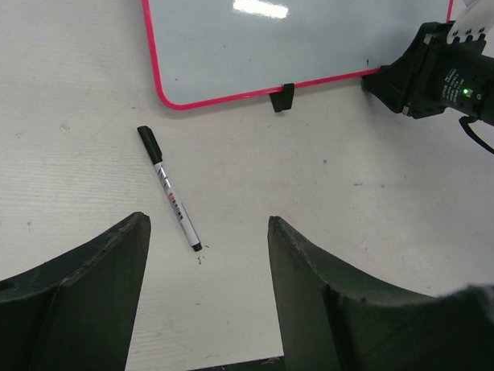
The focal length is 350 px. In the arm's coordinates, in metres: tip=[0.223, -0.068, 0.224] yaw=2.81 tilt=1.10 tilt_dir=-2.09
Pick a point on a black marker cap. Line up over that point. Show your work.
Black marker cap: at (146, 133)
Going straight down, the gripper lands at: (139, 235)
Error right in the image ≈ -0.001 m
Error up in the image ≈ 0.103 m
Image right, in the arm's axes = (cos(yaw), sin(yaw)) = (cos(2.81), sin(2.81)) = (-0.946, 0.326)
Image up, in the arm's axes = (-sin(yaw), cos(yaw)) = (-0.326, -0.946)
Move = error right × image right + error up × image up = -0.001 × (-0.946, 0.326) + 0.103 × (-0.326, -0.946) = (-0.033, -0.098) m
Target = tip + move = (0.223, -0.068) + (-0.033, -0.098) = (0.190, -0.166) m
Distance to move = √((-0.033)² + (-0.098)²) = 0.103 m
Lined up before the move (within 0.02 m)? 0.103 ≥ 0.02, so no
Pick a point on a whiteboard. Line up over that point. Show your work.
Whiteboard: at (244, 39)
Going straight down, the gripper lands at: (139, 235)
Error right in the image ≈ 0.110 m
Error up in the image ≈ 0.234 m
Image right, in the arm's axes = (cos(yaw), sin(yaw)) = (cos(2.81), sin(2.81)) = (-0.946, 0.326)
Image up, in the arm's axes = (-sin(yaw), cos(yaw)) = (-0.326, -0.946)
Move = error right × image right + error up × image up = 0.110 × (-0.946, 0.326) + 0.234 × (-0.326, -0.946) = (-0.180, -0.186) m
Target = tip + move = (0.223, -0.068) + (-0.180, -0.186) = (0.043, -0.254) m
Distance to move = √((-0.180)² + (-0.186)²) = 0.259 m
Lined up before the move (within 0.02 m)? 0.259 ≥ 0.02, so no
